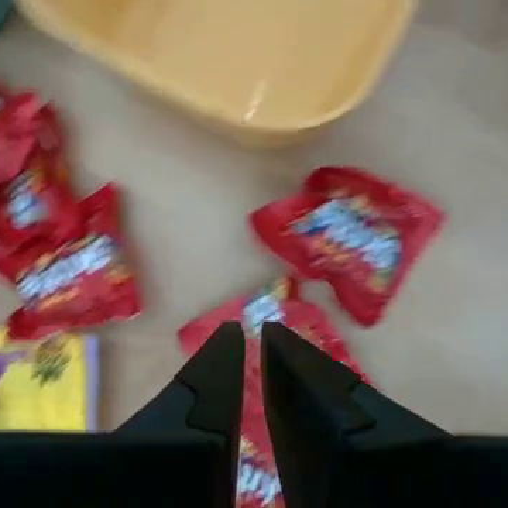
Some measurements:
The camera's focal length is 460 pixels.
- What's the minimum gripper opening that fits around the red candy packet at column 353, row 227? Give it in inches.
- 2.5 inches
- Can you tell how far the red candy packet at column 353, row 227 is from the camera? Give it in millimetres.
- 211 millimetres
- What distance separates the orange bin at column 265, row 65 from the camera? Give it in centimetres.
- 23.0 centimetres
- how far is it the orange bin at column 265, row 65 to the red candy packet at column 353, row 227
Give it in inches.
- 3.7 inches
